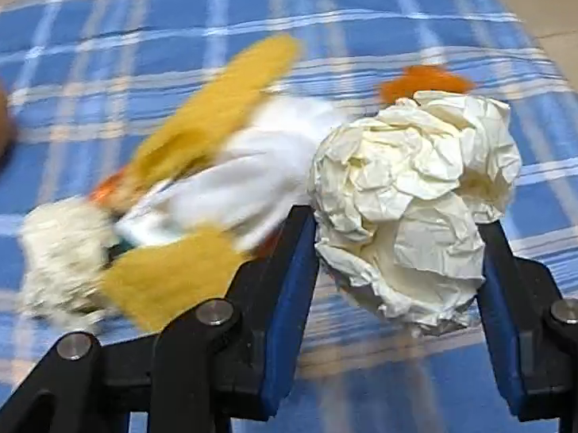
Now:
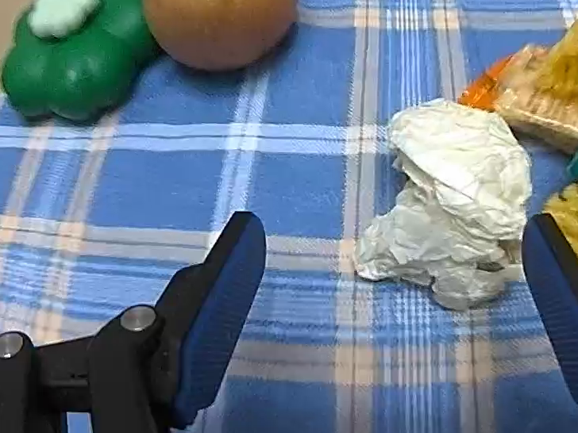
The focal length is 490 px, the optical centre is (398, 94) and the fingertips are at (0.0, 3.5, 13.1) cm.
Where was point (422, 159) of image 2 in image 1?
[29, 239]
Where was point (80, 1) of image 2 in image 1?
out of view
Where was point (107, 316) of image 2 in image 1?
out of view
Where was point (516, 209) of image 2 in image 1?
[88, 273]
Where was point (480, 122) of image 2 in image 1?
[71, 213]
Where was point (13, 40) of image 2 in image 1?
out of view
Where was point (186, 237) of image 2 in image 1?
out of view
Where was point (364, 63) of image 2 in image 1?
[51, 169]
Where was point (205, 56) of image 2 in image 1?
out of view
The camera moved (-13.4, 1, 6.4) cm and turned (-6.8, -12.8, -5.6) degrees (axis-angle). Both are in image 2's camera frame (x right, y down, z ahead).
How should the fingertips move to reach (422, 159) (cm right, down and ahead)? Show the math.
Same point in image 1: (29, 239)
Lens distortion: too large to triangulate
Depth ≈ 13.7 cm
Right of the camera = (x - centre x) · depth / focal length = (422 - 398) · 13.7 / 490 = 0.7 cm
Down from the camera = (y - centre y) · depth / focal length = (159 - 94) · 13.7 / 490 = 1.8 cm
From the fingertips = (right, down, depth) - fingertips = (0.7, 1.8, 13.7) - (0.0, 3.5, 13.1) = (0.7, -1.7, 0.6) cm
Would closing now pinch that exact spot? maybe
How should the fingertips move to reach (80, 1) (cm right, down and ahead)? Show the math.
Same point in image 1: out of view, so can't triangulate
Depth ≈ 18.5 cm
Right of the camera ≈ -14.4 cm
Down from the camera ≈ -4.2 cm
From the fingertips = (right, down, depth) - fingertips = (-14.4, -4.2, 18.5) - (0.0, 3.5, 13.1) = (-14.4, -7.7, 5.4) cm
Would closing now pinch that exact spot? no
